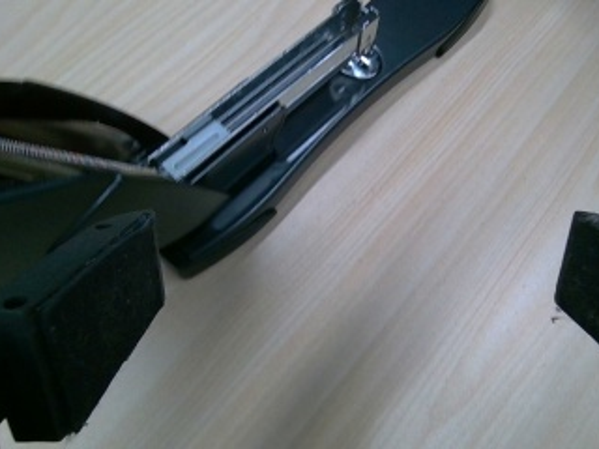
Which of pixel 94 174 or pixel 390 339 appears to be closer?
pixel 94 174

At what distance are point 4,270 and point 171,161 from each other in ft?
0.263

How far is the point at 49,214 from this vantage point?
99 millimetres

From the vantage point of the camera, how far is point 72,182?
98 mm

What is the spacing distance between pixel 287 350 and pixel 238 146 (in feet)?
0.285

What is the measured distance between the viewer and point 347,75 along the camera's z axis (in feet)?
0.661

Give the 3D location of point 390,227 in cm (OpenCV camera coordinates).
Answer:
(4.3, 0.1, 19.0)

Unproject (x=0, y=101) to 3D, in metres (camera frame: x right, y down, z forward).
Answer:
(-0.076, -0.031, 0.109)

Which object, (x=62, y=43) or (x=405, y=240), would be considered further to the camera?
(x=62, y=43)

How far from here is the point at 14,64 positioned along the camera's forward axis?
231 millimetres

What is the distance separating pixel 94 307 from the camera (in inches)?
2.78

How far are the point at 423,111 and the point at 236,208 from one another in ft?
0.366

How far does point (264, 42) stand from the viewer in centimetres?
23.2

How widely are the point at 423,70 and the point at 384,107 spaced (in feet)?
0.113

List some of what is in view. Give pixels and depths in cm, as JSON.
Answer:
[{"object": "metal staple channel", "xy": [262, 107], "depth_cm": 16.7}]

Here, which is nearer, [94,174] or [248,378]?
[94,174]

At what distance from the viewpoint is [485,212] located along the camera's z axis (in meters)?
0.191

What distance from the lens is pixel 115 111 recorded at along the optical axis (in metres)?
0.143
